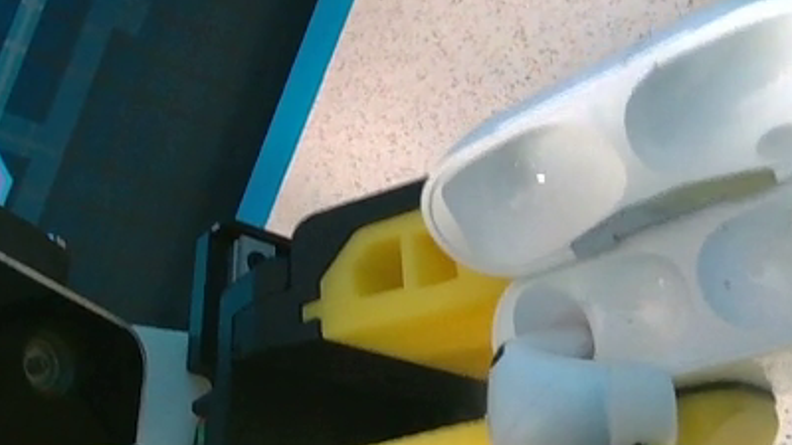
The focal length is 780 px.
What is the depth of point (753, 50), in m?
0.084
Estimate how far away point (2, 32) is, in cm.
61.4
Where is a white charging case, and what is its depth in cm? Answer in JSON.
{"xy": [767, 192], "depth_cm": 9.2}
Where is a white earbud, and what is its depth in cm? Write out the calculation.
Location: (579, 416)
Opposite edges: (487, 422), (670, 377)
Size in the image = √((670 - 487)² + (422 - 377)²) = 188 px
True size ≈ 2.4 cm
Distance = focal length × true size / size in the image = 780 × 2.4 / 188 = 10.0 cm
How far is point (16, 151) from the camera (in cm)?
63.7
